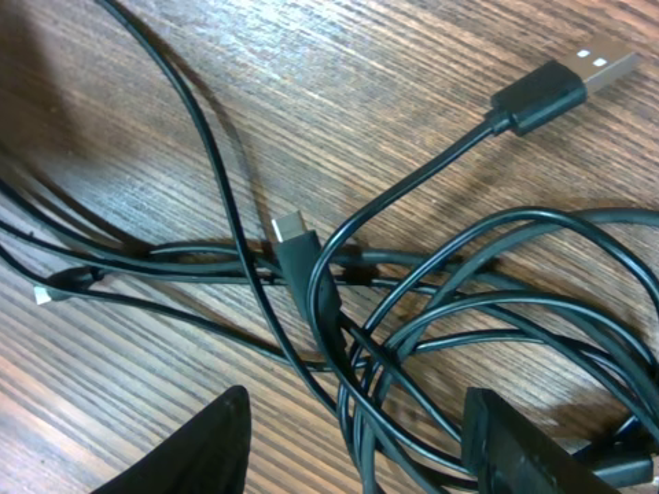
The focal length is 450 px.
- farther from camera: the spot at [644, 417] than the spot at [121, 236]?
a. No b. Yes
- a.
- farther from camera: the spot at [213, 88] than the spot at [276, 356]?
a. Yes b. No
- b.
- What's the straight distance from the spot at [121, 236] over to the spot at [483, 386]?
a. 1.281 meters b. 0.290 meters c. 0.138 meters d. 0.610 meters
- c.
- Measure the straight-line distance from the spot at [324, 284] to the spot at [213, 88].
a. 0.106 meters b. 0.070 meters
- b.
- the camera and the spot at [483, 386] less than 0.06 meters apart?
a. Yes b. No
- b.
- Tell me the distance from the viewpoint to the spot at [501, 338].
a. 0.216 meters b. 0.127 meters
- b.
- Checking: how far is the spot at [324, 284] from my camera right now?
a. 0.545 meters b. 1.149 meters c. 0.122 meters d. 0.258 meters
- c.
